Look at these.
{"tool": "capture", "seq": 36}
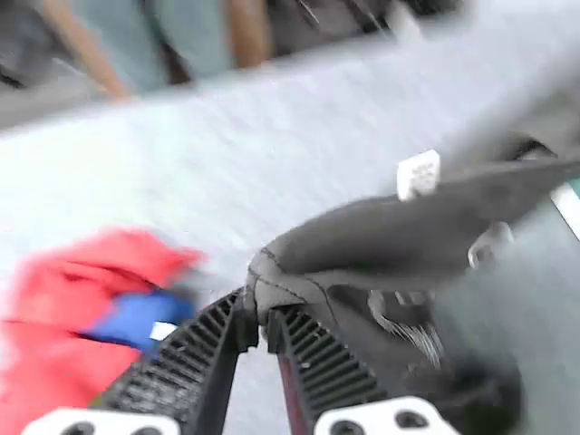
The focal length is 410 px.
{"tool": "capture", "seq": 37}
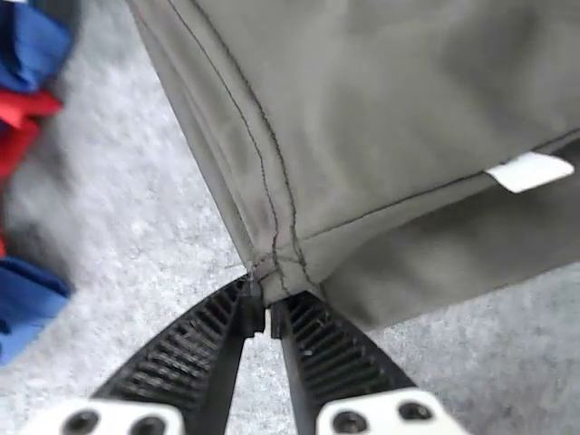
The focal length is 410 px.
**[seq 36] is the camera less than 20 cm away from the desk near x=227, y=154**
No.

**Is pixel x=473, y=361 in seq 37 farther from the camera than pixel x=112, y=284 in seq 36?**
No.

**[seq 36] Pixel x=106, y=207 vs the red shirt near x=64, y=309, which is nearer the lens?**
The red shirt near x=64, y=309.

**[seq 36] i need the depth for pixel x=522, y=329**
34.0 cm.

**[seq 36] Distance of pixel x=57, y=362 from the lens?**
32.4 cm.

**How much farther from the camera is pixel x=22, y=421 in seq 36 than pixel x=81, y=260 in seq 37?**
14.6 cm.

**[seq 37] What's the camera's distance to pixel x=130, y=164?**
15.6 cm.

